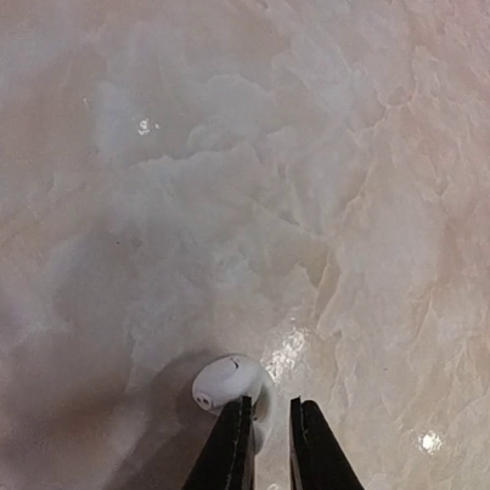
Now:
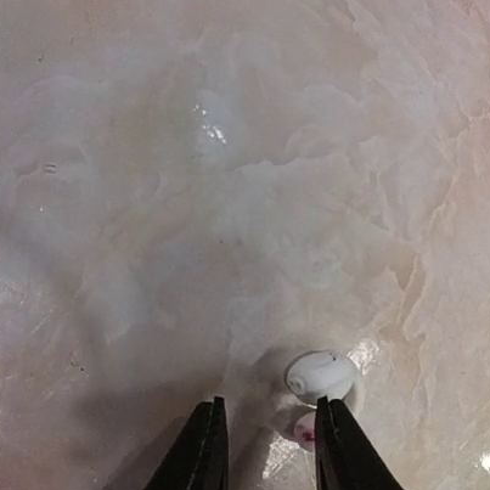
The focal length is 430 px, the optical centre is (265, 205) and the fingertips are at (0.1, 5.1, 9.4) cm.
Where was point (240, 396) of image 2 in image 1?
[146, 406]
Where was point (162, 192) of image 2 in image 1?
[56, 191]
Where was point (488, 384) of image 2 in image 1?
[412, 379]
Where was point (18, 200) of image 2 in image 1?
out of view
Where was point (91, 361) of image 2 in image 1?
out of view
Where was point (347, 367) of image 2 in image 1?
[253, 373]
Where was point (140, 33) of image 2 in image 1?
[39, 24]
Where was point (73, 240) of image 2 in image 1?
out of view
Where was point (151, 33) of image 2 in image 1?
[50, 23]
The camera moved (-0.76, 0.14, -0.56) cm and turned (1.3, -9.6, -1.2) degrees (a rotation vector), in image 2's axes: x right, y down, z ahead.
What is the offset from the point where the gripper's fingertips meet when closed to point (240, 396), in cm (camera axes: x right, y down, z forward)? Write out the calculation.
Same point in image 1: (146, 406)
Lens distortion: too large to triangulate
Depth by eye ≈ 10.5 cm
Right of the camera ≈ -0.6 cm
Down from the camera ≈ 5.0 cm
Offset = (right, down, depth) - fingertips = (-0.6, 5.0, 10.5) - (0.1, 5.1, 9.4) = (-0.7, -0.1, 1.1) cm
Would closing now pinch that exact spot? maybe
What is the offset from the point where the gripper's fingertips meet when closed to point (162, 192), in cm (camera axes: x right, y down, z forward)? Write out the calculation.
Same point in image 1: (56, 191)
Lens distortion: too large to triangulate
Depth by eye ≈ 11.2 cm
Right of the camera = (x - centre x) × depth / focal length = (162 - 265) × 11.2 / 430 = -2.7 cm
Down from the camera = (y - centre y) × depth / focal length = (192 - 205) × 11.2 / 430 = -0.3 cm
Offset = (right, down, depth) - fingertips = (-2.7, -0.3, 11.2) - (0.1, 5.1, 9.4) = (-2.8, -5.4, 1.8) cm
Would closing now pinch that exact spot? no
